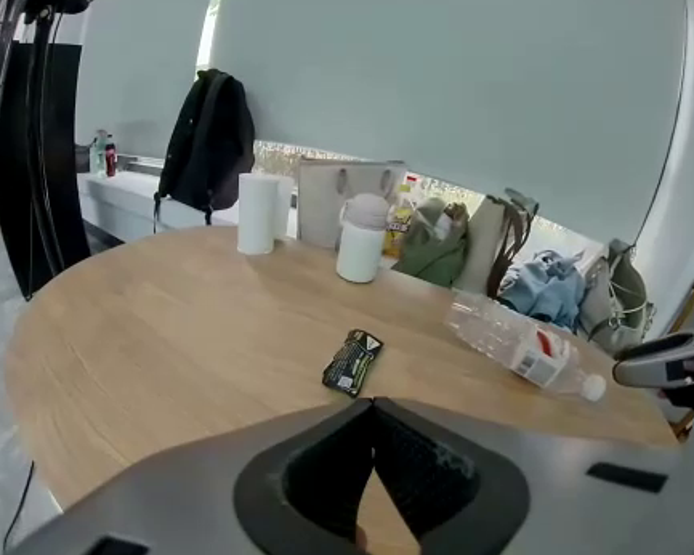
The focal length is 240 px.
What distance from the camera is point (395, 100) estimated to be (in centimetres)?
61.4

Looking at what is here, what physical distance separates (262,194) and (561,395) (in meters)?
0.518

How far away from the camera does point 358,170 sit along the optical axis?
1.807 feet

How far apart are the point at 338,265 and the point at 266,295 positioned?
5.00 inches

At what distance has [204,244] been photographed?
0.411 meters

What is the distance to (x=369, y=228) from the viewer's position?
34.5cm

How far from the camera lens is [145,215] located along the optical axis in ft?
2.818

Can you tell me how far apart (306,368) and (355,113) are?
74.3 cm

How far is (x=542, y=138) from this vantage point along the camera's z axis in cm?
50.7

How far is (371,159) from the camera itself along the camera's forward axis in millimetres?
713

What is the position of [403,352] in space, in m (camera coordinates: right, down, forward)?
(0.064, 0.086, 0.265)

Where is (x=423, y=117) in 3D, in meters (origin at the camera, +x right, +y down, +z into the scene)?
(0.213, -0.463, 0.608)

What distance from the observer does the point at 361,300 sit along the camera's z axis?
34.4cm

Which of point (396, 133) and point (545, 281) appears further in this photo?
point (396, 133)

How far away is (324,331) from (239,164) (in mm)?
723

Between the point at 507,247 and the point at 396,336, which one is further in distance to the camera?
the point at 507,247

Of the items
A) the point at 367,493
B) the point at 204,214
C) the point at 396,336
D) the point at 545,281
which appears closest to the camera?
the point at 367,493

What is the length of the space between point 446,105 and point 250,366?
2.518 ft

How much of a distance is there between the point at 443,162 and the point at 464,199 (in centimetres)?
12.6

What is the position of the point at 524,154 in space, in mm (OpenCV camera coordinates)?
(495, -354, 544)

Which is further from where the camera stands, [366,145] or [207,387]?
[366,145]

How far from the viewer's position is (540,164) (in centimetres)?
53.6

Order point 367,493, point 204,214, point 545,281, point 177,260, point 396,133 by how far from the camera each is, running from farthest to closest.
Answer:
point 204,214, point 396,133, point 545,281, point 177,260, point 367,493
